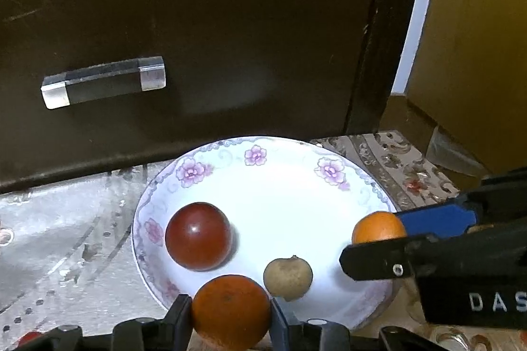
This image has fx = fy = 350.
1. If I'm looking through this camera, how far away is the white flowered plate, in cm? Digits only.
27.2
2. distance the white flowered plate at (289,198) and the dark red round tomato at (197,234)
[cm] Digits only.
9.6
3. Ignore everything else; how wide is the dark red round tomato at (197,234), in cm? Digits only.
4.1
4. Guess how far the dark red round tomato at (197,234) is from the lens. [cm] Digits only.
20.6
